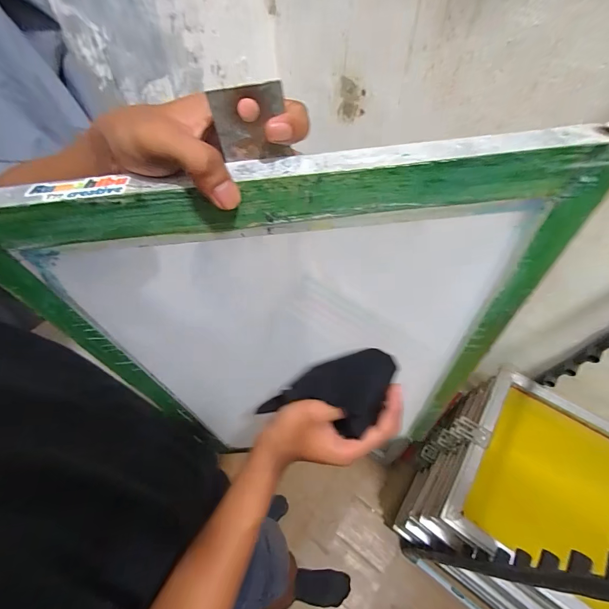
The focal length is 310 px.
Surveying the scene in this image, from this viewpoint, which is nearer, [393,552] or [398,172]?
[398,172]

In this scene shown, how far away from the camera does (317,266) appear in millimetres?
1059

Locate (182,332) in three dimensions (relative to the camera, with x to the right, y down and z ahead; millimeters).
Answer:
(-398, 91, 1027)

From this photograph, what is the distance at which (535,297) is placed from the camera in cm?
77.4

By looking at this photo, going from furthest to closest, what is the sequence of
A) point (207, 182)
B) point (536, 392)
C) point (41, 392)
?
point (536, 392), point (41, 392), point (207, 182)

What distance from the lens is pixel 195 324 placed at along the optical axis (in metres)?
1.04

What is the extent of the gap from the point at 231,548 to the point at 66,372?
265 mm

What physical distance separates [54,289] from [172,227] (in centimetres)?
13.2

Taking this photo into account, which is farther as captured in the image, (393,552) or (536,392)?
(393,552)

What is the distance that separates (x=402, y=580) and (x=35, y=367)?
140.4cm

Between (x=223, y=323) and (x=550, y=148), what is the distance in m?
0.99

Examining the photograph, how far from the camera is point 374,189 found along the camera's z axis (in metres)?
0.21

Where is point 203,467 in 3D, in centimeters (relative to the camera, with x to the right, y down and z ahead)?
(-15.9, 25.7, 49.7)

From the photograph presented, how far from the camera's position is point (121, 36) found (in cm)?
51.6

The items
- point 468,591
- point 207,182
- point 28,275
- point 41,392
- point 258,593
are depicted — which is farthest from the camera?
point 468,591

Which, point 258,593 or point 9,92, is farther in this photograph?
point 258,593

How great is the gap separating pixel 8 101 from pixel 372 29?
2.139 feet

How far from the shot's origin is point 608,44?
0.46 meters

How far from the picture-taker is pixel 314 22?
70.2cm

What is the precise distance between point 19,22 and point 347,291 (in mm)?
935

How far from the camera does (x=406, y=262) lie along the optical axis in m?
0.98

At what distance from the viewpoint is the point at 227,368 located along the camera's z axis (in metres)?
1.10

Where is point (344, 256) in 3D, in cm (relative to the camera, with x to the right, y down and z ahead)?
(13.3, -16.0, 103.6)
